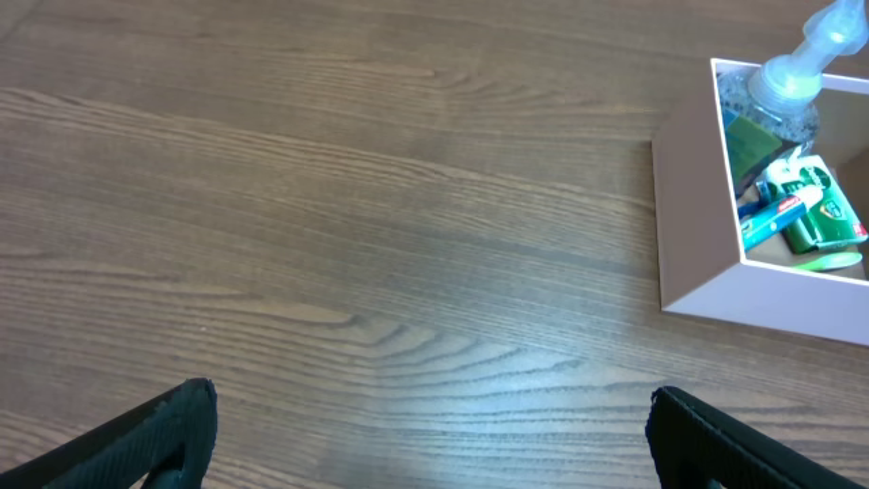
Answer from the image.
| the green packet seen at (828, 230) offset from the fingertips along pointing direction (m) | 0.273 |
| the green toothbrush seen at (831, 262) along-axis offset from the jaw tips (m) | 0.261 |
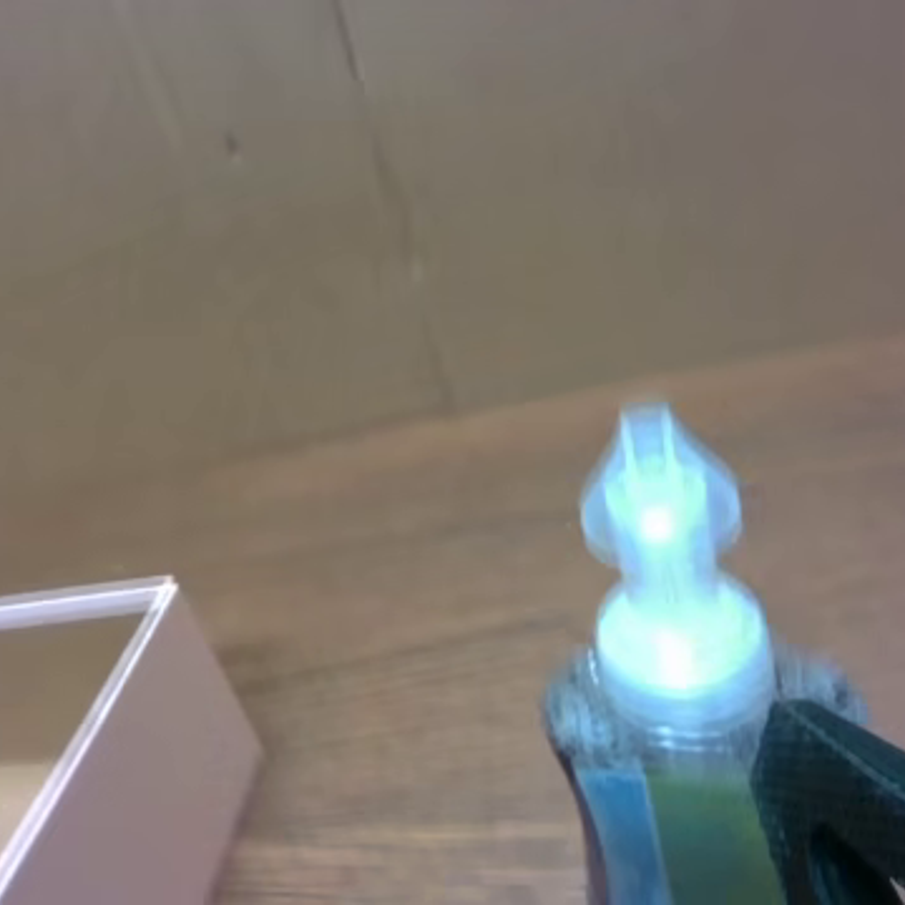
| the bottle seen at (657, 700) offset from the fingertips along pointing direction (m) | 0.079 |
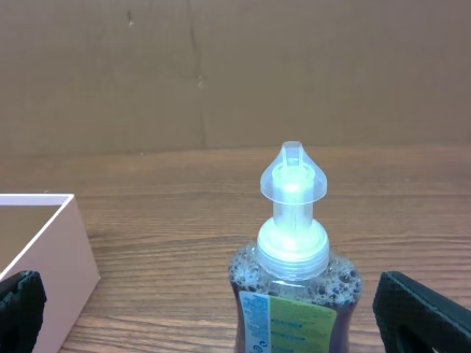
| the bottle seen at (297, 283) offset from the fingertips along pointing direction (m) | 0.072 |
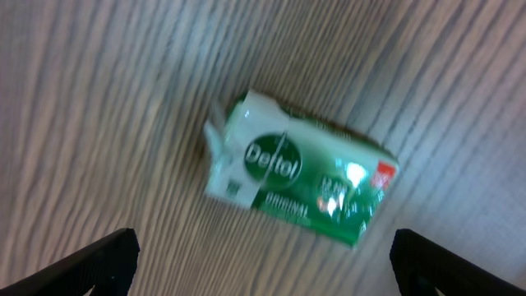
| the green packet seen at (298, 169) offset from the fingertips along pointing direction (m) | 0.041 |
